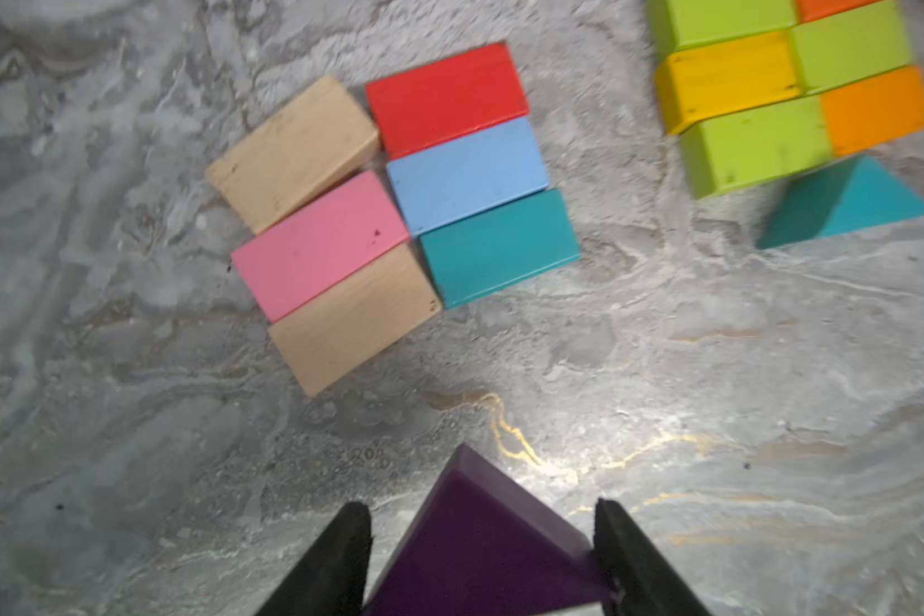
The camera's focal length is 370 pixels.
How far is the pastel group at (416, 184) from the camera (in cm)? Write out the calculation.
Physical size ≈ 12.4 cm
Edges: (241, 276), (531, 126)
Apparent size = sqrt((531 - 241)^2 + (276 - 126)^2) = 326 px
Depth = focal length * physical size / apparent size = 370 * 12.4 / 326 = 14.1 cm
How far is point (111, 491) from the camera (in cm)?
14.3
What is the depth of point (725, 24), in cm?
16.3
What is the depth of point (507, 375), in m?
0.16
